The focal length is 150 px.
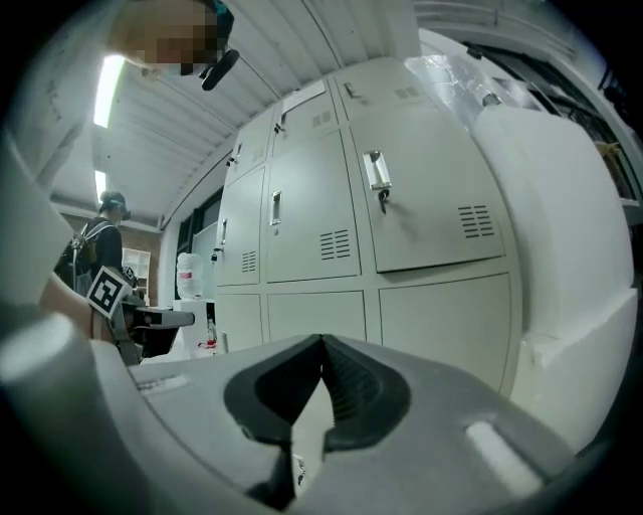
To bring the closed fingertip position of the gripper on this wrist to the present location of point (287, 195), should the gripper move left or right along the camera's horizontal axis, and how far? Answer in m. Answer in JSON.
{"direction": "left", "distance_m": 0.098}

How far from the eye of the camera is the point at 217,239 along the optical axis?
57.6 cm

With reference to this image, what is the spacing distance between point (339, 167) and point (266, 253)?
311 millimetres

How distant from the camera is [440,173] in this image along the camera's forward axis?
0.246 m

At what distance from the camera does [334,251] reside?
337 millimetres

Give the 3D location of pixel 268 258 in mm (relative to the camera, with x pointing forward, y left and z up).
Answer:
(422, 157, -1)

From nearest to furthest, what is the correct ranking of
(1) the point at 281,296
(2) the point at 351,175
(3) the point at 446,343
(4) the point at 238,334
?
(3) the point at 446,343 < (2) the point at 351,175 < (1) the point at 281,296 < (4) the point at 238,334

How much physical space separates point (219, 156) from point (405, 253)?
8.491ft

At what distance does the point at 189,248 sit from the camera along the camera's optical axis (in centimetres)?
241.0

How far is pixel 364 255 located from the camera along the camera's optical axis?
0.307 metres

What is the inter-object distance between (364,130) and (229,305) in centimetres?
70.4

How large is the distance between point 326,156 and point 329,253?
0.922 feet

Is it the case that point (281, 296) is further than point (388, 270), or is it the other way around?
point (281, 296)

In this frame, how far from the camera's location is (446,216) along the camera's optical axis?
236 millimetres

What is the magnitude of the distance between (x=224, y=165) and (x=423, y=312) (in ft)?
8.604

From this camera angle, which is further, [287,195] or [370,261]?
[287,195]

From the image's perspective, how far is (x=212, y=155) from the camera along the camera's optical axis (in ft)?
5.787

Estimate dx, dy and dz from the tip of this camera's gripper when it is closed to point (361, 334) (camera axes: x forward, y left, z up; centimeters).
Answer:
(18.1, -8.4, -10.4)

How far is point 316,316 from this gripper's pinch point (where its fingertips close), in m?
0.242

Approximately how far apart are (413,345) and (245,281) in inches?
18.99

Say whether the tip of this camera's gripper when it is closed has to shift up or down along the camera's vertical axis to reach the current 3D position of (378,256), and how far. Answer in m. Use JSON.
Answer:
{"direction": "up", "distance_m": 0.054}

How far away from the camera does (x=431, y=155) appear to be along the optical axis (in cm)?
25.6

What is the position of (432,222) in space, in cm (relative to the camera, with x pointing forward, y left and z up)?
(24.6, -20.5, 6.6)

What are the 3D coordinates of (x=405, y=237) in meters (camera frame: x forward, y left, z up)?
(0.263, -0.153, 0.037)

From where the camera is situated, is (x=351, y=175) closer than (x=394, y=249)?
No

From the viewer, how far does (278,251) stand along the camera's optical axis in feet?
1.337

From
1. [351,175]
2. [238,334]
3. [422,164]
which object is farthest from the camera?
[238,334]
